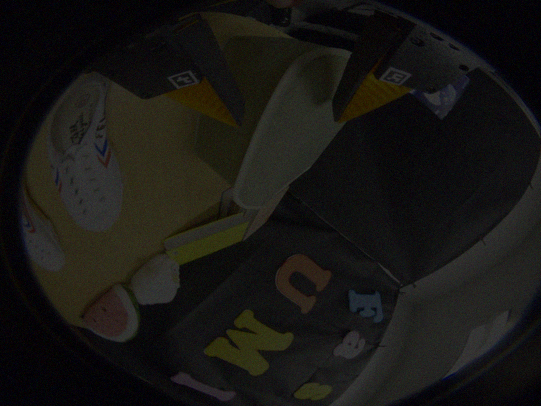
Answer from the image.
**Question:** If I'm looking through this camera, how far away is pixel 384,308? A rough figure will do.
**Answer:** Estimated at 37 in.

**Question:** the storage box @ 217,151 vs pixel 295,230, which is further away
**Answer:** That's pixel 295,230.

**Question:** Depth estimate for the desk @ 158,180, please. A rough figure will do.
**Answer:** About 11 in.

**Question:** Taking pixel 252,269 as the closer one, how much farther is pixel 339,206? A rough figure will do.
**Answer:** Roughly 9 in farther from the camera.

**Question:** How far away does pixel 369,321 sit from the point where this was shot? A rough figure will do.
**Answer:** 33 in or so.

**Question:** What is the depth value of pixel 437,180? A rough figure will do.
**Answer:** Around 27 in.

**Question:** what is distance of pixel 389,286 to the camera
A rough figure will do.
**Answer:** Looks like 43 in.

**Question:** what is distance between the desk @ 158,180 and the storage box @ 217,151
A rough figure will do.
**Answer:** About 6 in.

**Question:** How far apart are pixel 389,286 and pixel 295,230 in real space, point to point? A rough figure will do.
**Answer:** About 39 in, straight-line.

